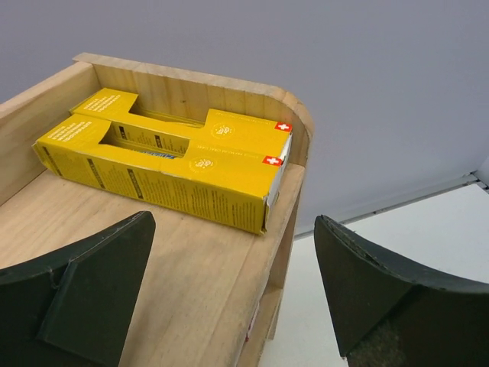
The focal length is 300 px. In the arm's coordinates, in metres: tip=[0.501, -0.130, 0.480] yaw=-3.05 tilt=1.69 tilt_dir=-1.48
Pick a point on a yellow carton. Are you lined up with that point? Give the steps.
Yellow carton: pixel (238, 131)
Where the gripper would land if lowered straight down: (235, 258)
Gap right in the image: about 0.001 m
Gap up in the image: about 0.072 m
Image right, in the arm's axes = (cos(yaw), sin(yaw)) = (cos(-3.05), sin(-3.05)) = (-0.996, -0.091)
Image up, in the arm's axes = (-sin(yaw), cos(yaw)) = (0.091, -0.996)
Move = gap right * image right + gap up * image up = 0.001 * (-0.996, -0.091) + 0.072 * (0.091, -0.996) = (0.006, -0.072) m
New position = tip + move = (0.501, -0.130) + (0.006, -0.072) = (0.507, -0.202) m
Length of the move = sqrt(0.006^2 + (-0.072)^2) = 0.072 m
Lined up (within 0.02 m)? 0.072 >= 0.02, so no
